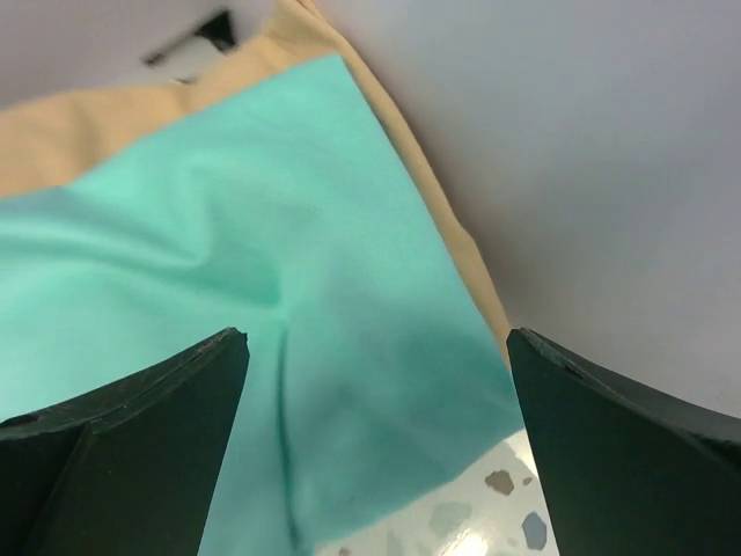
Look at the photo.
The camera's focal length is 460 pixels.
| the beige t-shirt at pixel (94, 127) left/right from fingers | left by 0.141 metres |
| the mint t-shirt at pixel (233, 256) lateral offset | left by 0.062 metres |
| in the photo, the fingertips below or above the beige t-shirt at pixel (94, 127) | below |
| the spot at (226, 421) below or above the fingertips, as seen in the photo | below |
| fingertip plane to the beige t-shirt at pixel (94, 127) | 0.121 metres |
